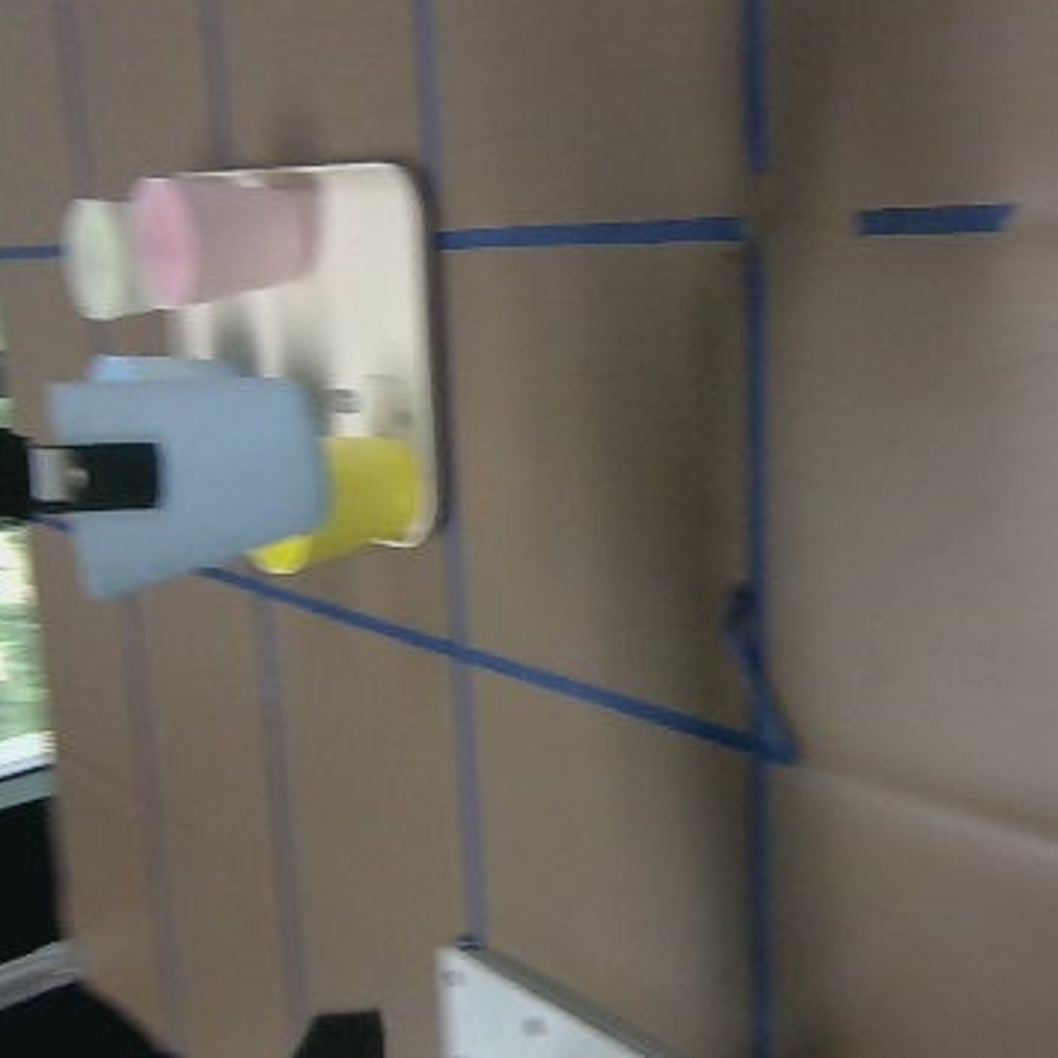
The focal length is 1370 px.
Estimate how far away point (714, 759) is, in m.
0.67
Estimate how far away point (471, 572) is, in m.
0.79
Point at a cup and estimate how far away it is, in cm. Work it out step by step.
Location: (212, 239)
Edges: (132, 242), (313, 242)
Apparent span = 313 - 132 = 181 px
True span ≈ 10.8 cm
Distance from the camera = focal length * true span / apparent span = 1370 * 10.8 / 181 = 81.7 cm
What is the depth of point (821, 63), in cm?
54.9
